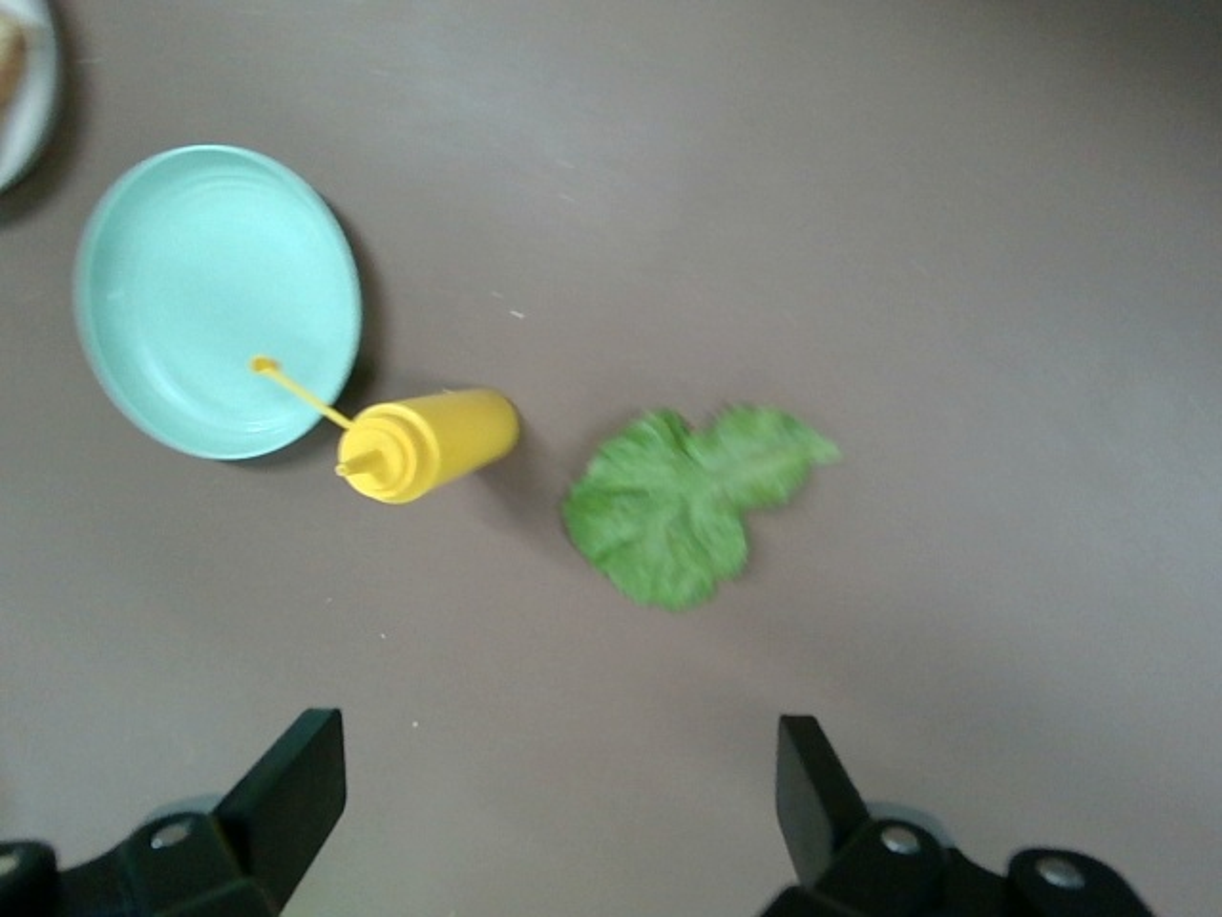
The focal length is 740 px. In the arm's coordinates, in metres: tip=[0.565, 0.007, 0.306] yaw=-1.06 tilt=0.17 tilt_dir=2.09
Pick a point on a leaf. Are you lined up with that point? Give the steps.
Leaf: pixel (663, 495)
Spot straight below the gripper: (676, 502)
Offset right in the image ≈ -0.008 m
Offset up in the image ≈ 0.004 m
Image right, in the arm's axes = (cos(yaw), sin(yaw)) = (cos(-1.06), sin(-1.06)) = (0.489, -0.872)
Image up, in the arm's axes = (-sin(yaw), cos(yaw)) = (0.872, 0.489)
Move = offset right × image right + offset up × image up = -0.008 × (0.489, -0.872) + 0.004 × (0.872, 0.489) = (0.000, 0.009) m
Target = tip + move = (0.565, 0.007) + (0.000, 0.009) = (0.565, 0.016) m
Length of the move = √(0.000² + 0.009²) = 0.009 m
Lined up (within 0.02 m)? 0.009 < 0.02, so yes
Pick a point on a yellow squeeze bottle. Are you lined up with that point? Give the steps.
Yellow squeeze bottle: pixel (401, 447)
Spot straight below the gripper: (676, 502)
Offset right in the image ≈ -0.112 m
Offset up in the image ≈ 0.047 m
Image right, in the arm's axes = (cos(yaw), sin(yaw)) = (cos(-1.06), sin(-1.06)) = (0.489, -0.872)
Image up, in the arm's axes = (-sin(yaw), cos(yaw)) = (0.872, 0.489)
Move = offset right × image right + offset up × image up = -0.112 × (0.489, -0.872) + 0.047 × (0.872, 0.489) = (-0.014, 0.121) m
Target = tip + move = (0.565, 0.007) + (-0.014, 0.121) = (0.551, 0.128) m
Length of the move = √((-0.014)² + 0.121²) = 0.122 m
Lined up (within 0.02 m)? 0.122 ≥ 0.02, so no
